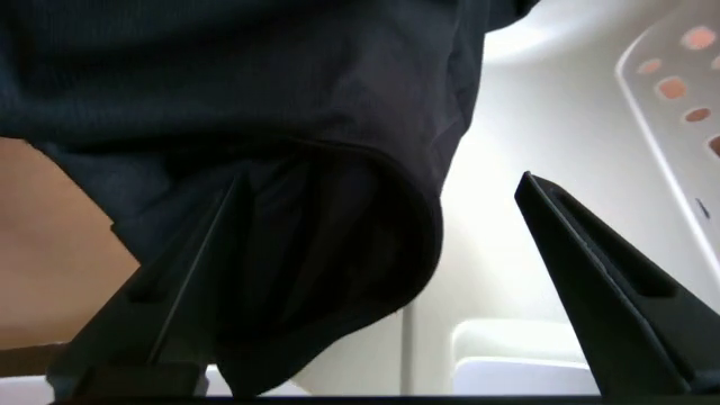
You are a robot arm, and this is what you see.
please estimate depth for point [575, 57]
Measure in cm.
around 30.3 cm

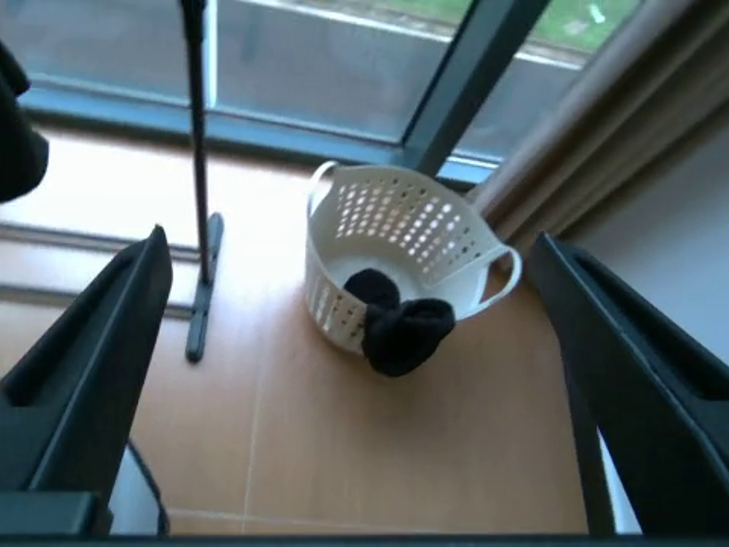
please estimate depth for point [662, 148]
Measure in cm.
around 107.8 cm

